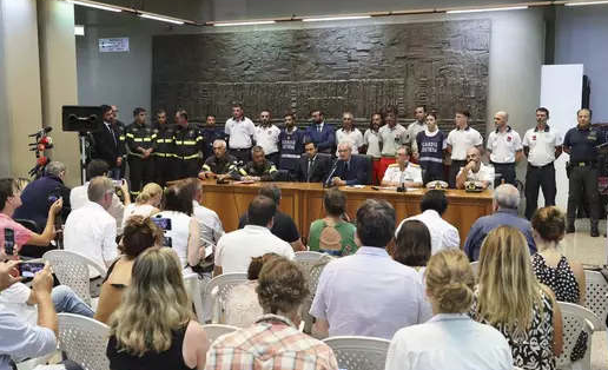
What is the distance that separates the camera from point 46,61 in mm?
9889

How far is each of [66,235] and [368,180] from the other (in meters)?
4.61

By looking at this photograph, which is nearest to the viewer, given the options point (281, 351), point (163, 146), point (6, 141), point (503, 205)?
point (281, 351)

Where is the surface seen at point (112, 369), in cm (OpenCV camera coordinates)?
(-71, 69, 241)

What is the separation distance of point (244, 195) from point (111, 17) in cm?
715

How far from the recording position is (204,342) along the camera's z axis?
2.43 m

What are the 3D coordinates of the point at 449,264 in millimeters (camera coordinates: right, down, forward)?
(498, 272, 2220)

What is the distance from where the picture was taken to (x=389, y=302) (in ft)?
9.63

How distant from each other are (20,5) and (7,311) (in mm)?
8033

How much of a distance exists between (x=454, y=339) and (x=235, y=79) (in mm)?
10943

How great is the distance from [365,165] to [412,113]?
10.2 ft

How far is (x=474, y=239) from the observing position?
4489 mm

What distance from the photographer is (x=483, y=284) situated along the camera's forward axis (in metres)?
2.64

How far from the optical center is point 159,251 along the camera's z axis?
2.56 metres

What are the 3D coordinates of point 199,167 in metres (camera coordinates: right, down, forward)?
(-1.78, -0.29, 11.08)

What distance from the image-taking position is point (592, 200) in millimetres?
8997

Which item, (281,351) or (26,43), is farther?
(26,43)

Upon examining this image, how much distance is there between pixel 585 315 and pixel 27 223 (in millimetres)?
4418

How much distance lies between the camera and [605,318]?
379 centimetres

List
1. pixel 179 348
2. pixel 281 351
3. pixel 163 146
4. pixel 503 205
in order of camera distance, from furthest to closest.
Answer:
pixel 163 146
pixel 503 205
pixel 179 348
pixel 281 351

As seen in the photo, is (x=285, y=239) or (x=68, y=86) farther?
(x=68, y=86)

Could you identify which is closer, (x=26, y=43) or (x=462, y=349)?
(x=462, y=349)

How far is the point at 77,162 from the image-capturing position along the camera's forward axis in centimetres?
1028
